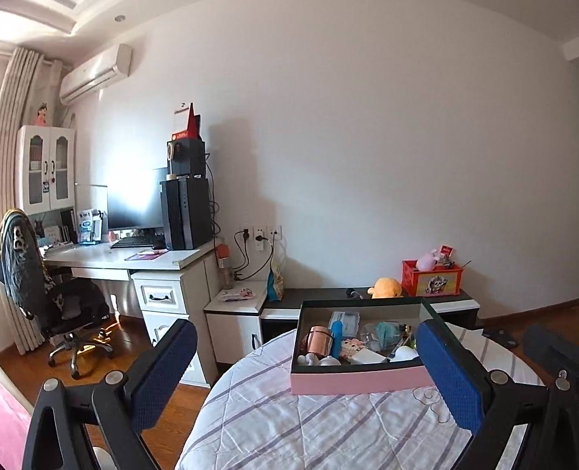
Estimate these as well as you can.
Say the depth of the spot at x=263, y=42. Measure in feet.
4.6ft
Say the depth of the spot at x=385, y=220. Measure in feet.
4.9ft
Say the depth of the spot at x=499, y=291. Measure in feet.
4.8ft
